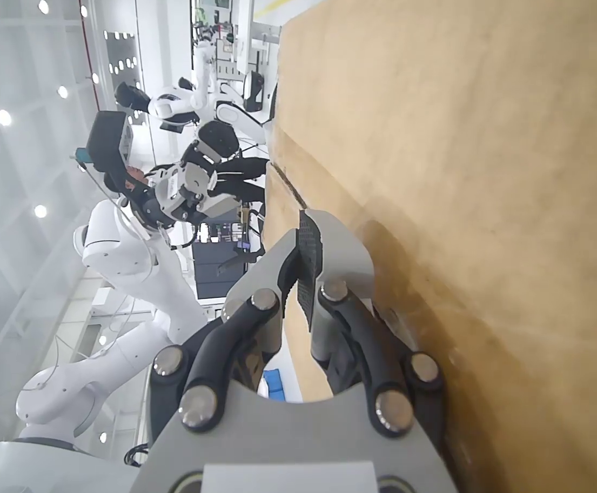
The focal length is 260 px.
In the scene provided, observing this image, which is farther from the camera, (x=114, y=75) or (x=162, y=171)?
(x=114, y=75)

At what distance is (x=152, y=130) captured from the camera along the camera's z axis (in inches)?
247.12

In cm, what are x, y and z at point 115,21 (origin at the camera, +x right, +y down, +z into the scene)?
(-427.8, -519.4, 532.5)

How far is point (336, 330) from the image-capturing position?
3.31 inches

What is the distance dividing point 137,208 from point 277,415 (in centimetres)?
36.0

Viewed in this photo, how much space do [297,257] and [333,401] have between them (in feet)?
0.198

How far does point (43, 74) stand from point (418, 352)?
764.2 cm

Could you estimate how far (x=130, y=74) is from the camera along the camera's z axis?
19.333 feet

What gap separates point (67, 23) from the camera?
15.755 feet

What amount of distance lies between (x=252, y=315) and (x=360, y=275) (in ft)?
0.132

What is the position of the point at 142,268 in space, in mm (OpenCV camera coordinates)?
(-243, 34, 401)

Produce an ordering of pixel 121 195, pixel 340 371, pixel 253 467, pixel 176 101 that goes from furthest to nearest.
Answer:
pixel 176 101, pixel 121 195, pixel 340 371, pixel 253 467

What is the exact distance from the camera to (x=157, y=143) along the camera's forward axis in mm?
6393

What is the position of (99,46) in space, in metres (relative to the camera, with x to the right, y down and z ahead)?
(-4.650, -4.639, 5.409)

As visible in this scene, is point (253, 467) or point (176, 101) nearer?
point (253, 467)

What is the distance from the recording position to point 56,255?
5415mm

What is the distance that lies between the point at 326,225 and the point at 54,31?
8.020m

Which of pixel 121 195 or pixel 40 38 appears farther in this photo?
pixel 40 38

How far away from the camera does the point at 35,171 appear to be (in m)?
4.730

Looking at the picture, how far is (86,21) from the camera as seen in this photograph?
5119 mm

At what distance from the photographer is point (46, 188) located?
504.8 cm

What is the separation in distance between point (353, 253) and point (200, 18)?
7.573 meters

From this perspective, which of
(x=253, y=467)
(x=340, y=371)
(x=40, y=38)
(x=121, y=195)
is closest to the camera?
(x=253, y=467)
